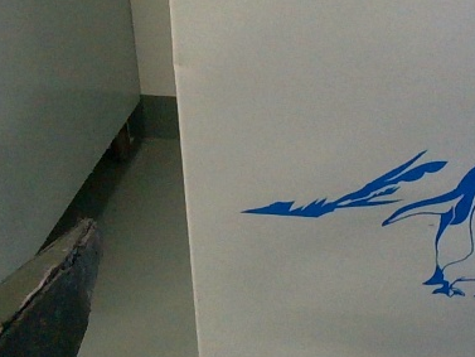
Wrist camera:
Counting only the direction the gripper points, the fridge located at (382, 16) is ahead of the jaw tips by 16 cm.
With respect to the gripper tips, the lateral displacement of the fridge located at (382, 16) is 5 cm right.
